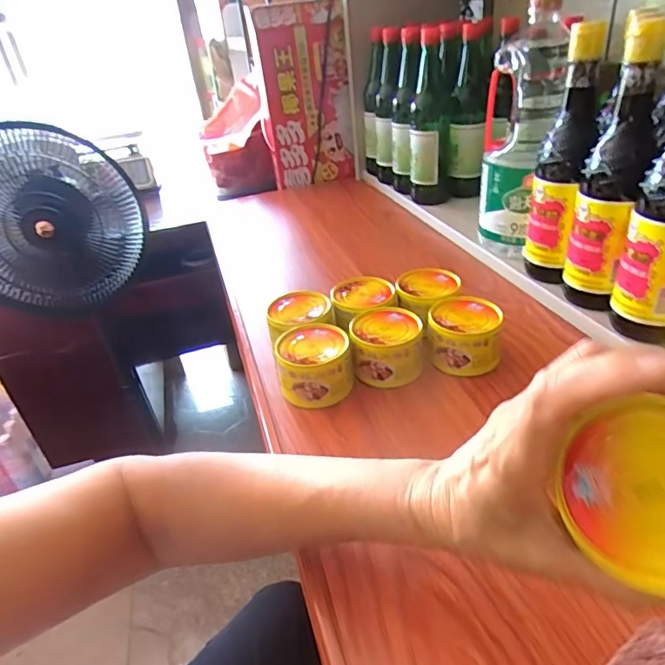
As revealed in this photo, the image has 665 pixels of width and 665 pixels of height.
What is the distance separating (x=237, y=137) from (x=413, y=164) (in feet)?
2.427

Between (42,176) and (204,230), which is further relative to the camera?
(204,230)

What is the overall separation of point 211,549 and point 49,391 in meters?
1.252

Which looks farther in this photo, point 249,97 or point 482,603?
point 249,97

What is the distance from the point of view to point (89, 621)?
46.49 inches

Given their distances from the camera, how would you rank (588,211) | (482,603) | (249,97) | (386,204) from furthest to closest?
(249,97)
(386,204)
(588,211)
(482,603)

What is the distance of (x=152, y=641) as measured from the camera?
3.581 feet

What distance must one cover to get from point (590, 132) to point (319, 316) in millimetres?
346

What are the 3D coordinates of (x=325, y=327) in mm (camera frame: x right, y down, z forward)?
(-7, -5, 491)

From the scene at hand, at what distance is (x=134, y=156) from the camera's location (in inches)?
67.87

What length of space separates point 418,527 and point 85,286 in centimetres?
87.7

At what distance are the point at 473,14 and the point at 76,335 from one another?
123.6 centimetres

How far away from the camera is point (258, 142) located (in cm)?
131.6

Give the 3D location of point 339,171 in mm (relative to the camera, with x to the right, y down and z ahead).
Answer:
(16, -395, 1195)

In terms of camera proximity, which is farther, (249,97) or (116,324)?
(249,97)

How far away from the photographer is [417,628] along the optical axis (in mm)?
288

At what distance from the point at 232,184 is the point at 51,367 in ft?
2.278

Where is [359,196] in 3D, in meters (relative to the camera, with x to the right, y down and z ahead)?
(0.059, -0.295, 1.057)

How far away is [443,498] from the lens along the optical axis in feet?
0.795

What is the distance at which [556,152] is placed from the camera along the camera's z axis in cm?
51.7

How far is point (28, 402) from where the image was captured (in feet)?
4.553

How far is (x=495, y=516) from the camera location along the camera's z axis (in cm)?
21.7

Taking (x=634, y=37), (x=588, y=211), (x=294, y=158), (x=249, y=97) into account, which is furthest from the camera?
(x=249, y=97)
